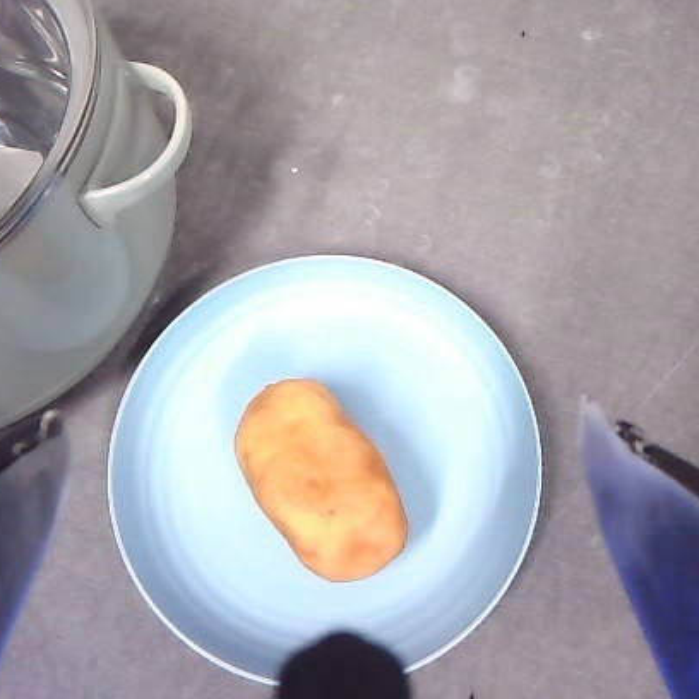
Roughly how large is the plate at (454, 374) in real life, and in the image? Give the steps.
Actual size ≈ 19.8 cm
Edges: (109, 490), (540, 443)
Apparent size = √((540 - 109)² + (490 - 443)²) = 434 px
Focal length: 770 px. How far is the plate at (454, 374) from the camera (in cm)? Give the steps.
Distance = focal length × actual size / apparent size = 770 × 19.8 / 434 = 35.1 cm
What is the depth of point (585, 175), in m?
0.432
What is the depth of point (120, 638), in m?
0.061
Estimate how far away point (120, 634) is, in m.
0.061
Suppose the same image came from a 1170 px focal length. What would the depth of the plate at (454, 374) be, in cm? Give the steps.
Distance = focal length × actual size / apparent size = 1170 × 19.8 / 434 = 53.4 cm
